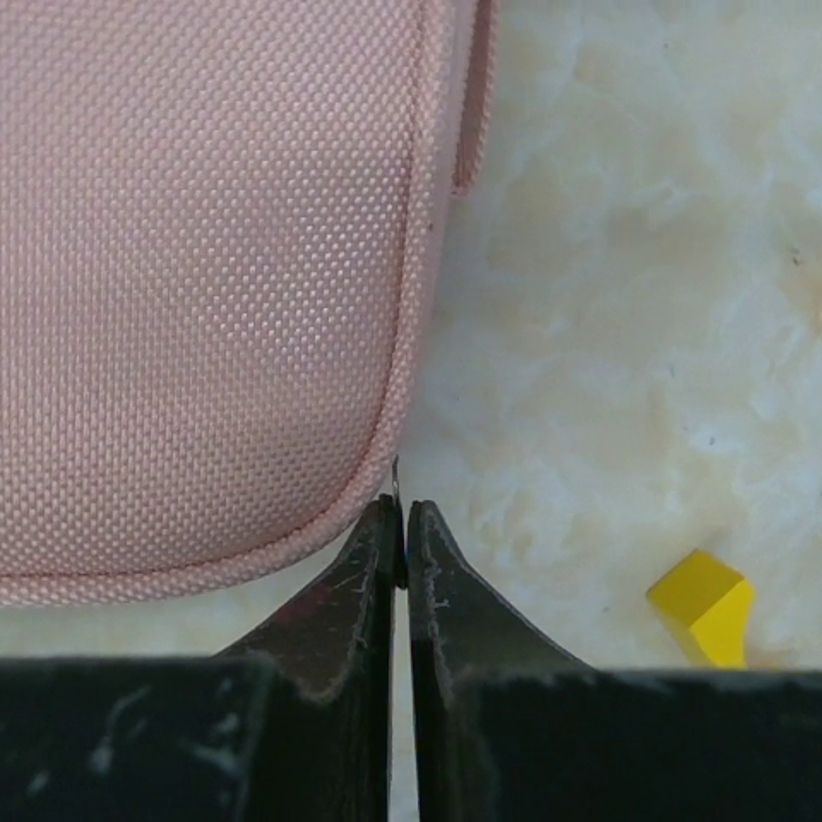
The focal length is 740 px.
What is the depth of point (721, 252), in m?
0.231
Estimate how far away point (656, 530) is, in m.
0.248
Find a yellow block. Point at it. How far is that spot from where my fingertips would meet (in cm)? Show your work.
Where the fingertips would meet: pixel (405, 518), depth ≈ 14.9 cm
Yellow block: pixel (704, 605), depth ≈ 23.3 cm
Forward = object depth − fingertip depth = 23.3 − 14.9 = 8.4 cm
Right of the fingertips ≈ 9.2 cm
Down from the fingertips ≈ 3.9 cm
Total distance = √(forward² + right² + down²) = √(8.4² + 9.2² + 3.9²) = 13.1 cm
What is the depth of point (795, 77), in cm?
22.5
